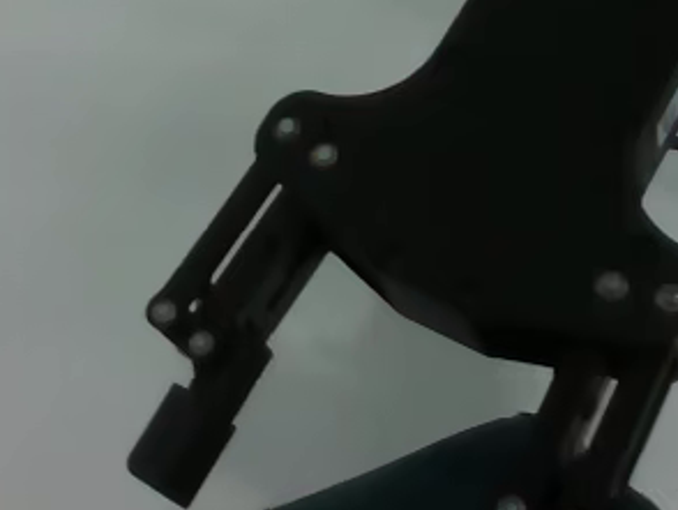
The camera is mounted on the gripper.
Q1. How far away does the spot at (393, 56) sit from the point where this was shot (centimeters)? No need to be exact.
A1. 55 cm.

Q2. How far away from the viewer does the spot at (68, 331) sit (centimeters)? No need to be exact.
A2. 48 cm.

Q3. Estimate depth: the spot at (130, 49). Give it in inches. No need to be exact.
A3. 22 in.

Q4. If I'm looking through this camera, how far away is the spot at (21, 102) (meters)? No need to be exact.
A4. 0.55 m.

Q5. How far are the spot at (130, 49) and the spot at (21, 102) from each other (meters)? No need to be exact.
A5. 0.05 m.

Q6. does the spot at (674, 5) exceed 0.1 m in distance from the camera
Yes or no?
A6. Yes.

